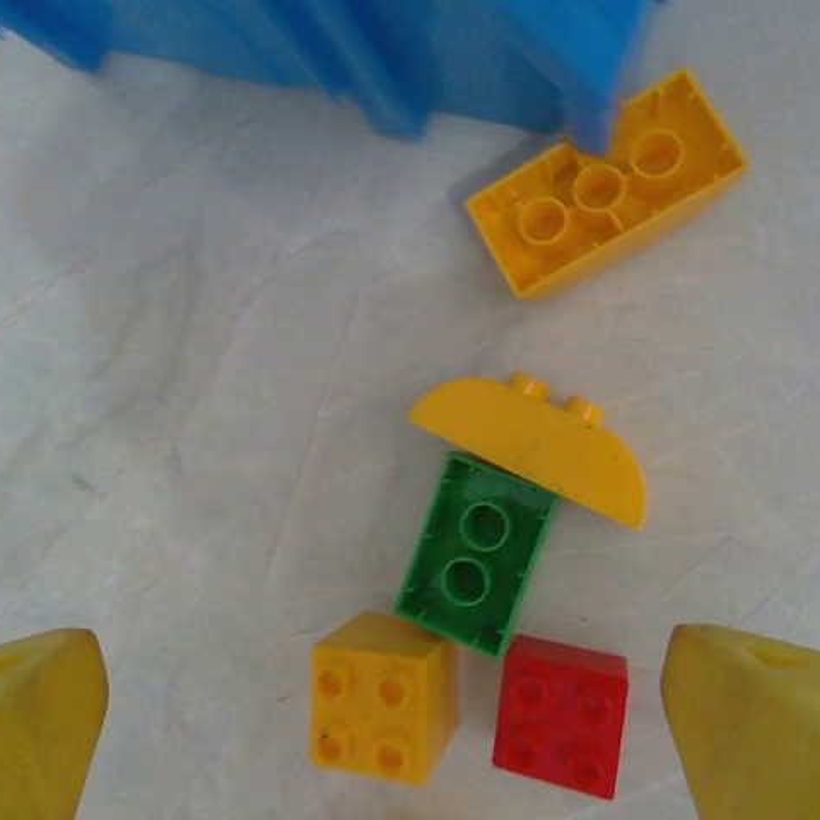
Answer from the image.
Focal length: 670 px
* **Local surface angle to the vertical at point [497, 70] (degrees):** 5 deg
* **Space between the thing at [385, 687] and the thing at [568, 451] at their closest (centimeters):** 5 cm
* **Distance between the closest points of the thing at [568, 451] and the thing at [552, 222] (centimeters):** 2 cm
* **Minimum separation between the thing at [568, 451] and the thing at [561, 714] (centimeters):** 4 cm
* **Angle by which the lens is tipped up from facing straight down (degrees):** 17 deg
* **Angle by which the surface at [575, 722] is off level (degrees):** 4 deg
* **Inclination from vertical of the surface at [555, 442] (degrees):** 89 deg
